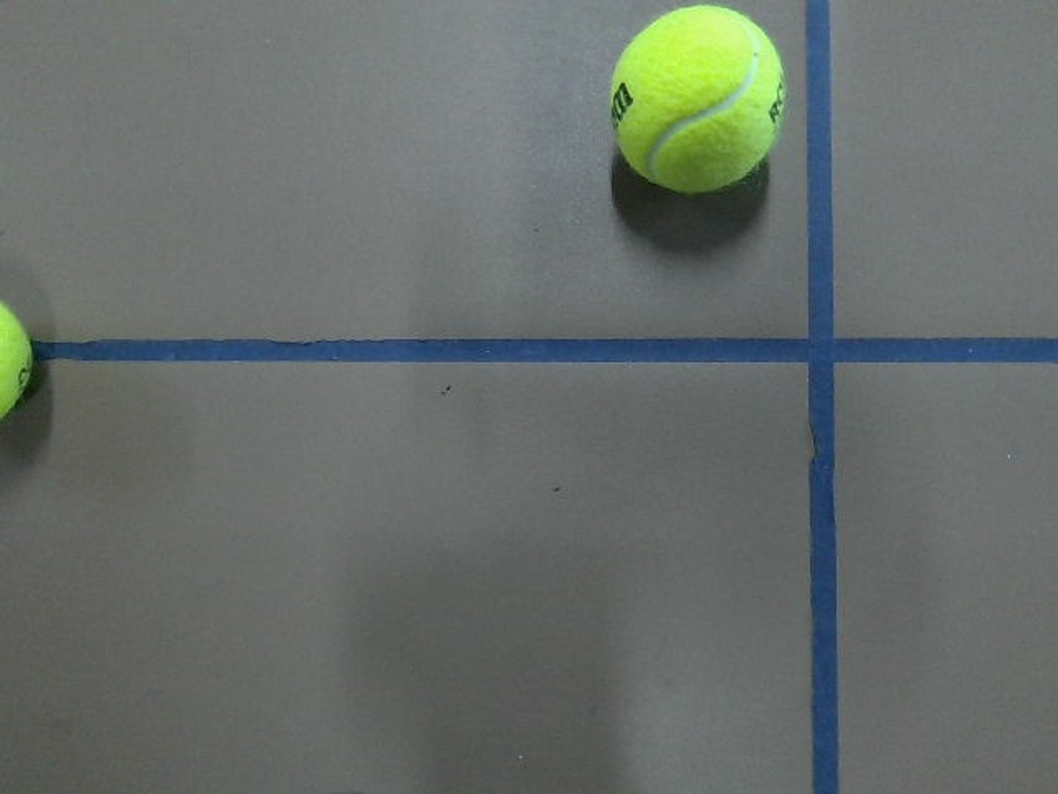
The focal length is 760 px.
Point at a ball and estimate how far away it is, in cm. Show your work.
Position in the image: (700, 90)
Edges: (612, 99), (782, 99)
Span in the image = 782 − 612 = 170 px
Real span ≈ 6.2 cm
Distance = focal length × real span ÷ span in the image = 760 × 6.2 ÷ 170 = 27.7 cm
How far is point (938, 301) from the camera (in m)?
0.315
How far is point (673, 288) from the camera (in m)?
0.329
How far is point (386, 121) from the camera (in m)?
0.352
